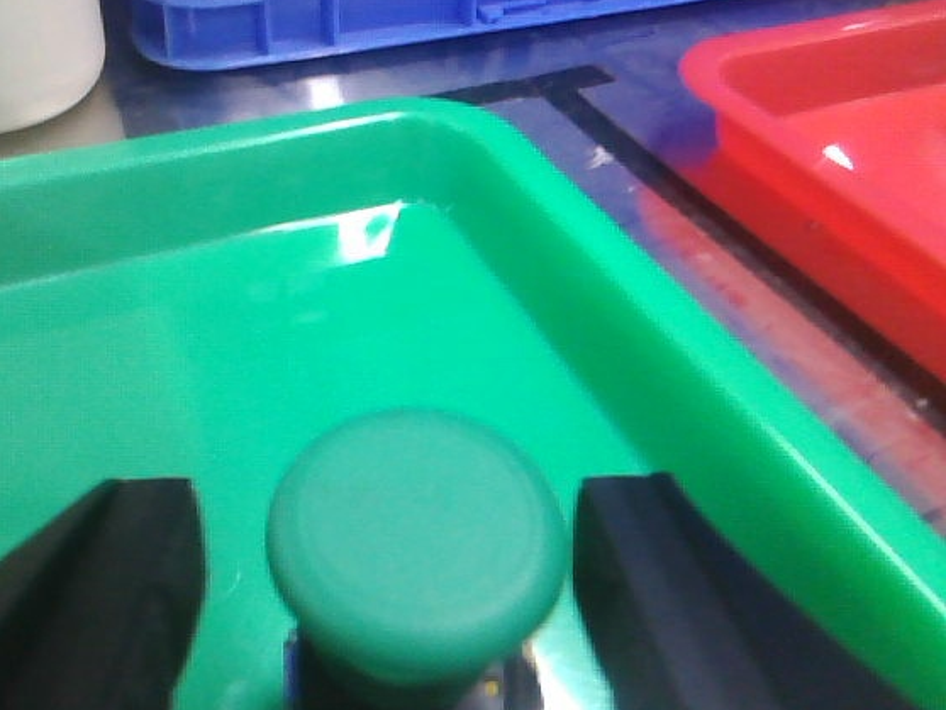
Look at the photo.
> Estimate depth: the green button at x=416, y=534. Round it.
0.11 m
> To grasp the green button at x=416, y=534, what opening width is needed? Round it.
0.04 m
